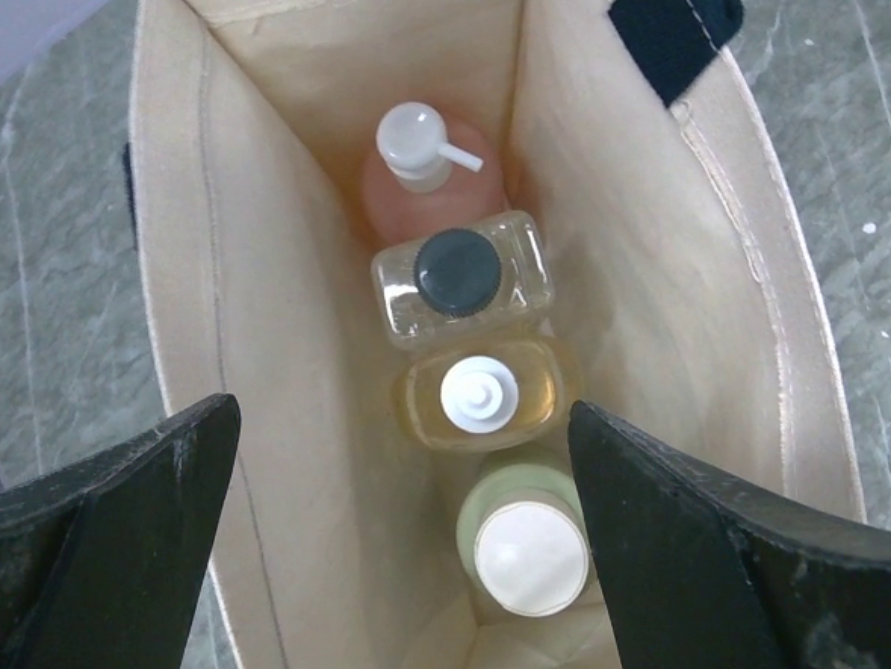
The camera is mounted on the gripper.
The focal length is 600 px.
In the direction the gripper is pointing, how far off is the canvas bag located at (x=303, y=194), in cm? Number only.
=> 13.9
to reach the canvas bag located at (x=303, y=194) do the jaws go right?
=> No
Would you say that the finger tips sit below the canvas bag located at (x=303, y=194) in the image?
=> Yes
